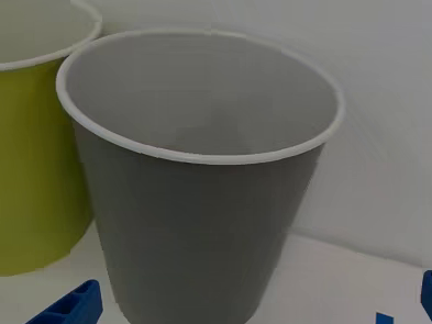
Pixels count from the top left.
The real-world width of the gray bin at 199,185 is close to 176 mm.
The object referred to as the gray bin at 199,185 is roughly 258 mm long.
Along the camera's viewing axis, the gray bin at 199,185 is 253 mm out.
